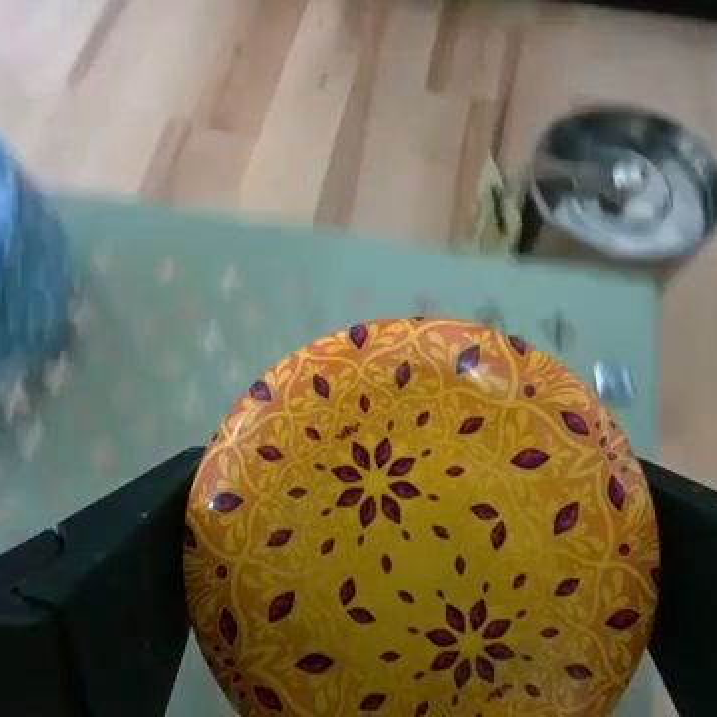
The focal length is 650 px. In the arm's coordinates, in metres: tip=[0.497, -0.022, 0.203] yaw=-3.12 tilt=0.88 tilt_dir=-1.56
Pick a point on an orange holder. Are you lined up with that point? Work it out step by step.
Orange holder: at (419, 522)
Where the gripper would land if it went straight down: (409, 476)
Gap right in the picture ≈ -0.002 m
Gap up in the picture ≈ -0.015 m
Picture right, in the arm's axes = (cos(yaw), sin(yaw)) = (cos(-3.12), sin(-3.12)) = (-1.000, -0.022)
Picture up, in the arm's axes = (-sin(yaw), cos(yaw)) = (0.022, -1.000)
Move = gap right * picture right + gap up * picture up = -0.002 * (-1.000, -0.022) + (-0.015) * (0.022, -1.000) = (0.002, 0.015) m
Goal = tip + move = (0.497, -0.022) + (0.002, 0.015) = (0.499, -0.007) m
Length of the move = sqrt(0.002^2 + 0.015^2) = 0.015 m
Lined up (within 0.02 m)? 0.015 < 0.02, so yes
